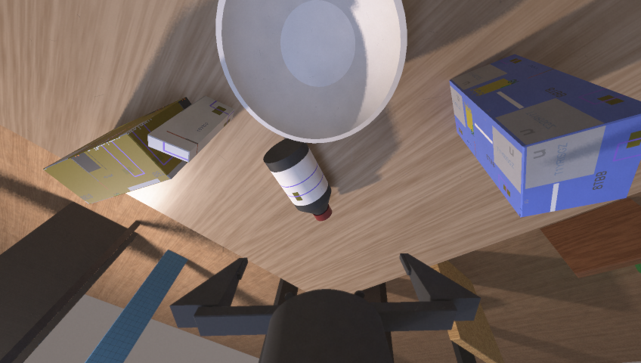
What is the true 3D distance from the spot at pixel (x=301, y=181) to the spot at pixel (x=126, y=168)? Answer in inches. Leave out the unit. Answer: 8
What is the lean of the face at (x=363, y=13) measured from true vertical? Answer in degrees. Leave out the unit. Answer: 36
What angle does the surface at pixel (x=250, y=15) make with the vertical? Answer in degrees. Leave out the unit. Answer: 31
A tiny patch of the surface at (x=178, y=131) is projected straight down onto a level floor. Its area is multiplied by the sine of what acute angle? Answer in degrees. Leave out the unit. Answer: 0
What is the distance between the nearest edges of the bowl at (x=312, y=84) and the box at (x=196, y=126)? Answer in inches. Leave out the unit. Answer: 2
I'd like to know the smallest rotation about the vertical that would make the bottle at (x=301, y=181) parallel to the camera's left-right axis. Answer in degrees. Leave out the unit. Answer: 65
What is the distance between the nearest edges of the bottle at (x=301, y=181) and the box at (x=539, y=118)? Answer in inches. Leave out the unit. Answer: 7
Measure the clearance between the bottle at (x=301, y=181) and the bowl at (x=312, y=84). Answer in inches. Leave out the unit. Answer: 1
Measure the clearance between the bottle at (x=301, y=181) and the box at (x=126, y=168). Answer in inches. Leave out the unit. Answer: 3
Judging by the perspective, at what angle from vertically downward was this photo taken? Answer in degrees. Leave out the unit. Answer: 39
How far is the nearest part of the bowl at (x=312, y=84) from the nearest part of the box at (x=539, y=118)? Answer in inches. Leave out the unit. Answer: 3
